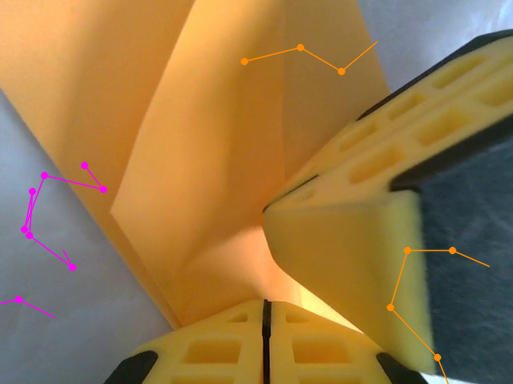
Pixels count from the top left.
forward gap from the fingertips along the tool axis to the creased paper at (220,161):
1.2 cm.
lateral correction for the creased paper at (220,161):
1.2 cm to the left.
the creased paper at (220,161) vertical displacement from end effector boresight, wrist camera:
4.3 cm up.
